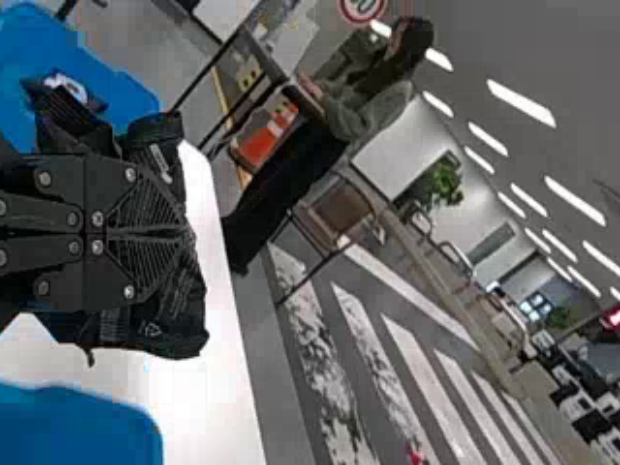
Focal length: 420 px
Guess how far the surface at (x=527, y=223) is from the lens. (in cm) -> 678.8 centimeters
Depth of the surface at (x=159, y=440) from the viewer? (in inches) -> 10.7 inches
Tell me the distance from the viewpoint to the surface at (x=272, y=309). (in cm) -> 240.4 centimeters
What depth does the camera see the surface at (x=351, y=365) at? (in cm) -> 262.6 centimeters
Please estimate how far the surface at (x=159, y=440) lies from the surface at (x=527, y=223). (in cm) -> 746.8 centimeters
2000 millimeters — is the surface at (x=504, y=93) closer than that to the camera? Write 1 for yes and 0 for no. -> 0
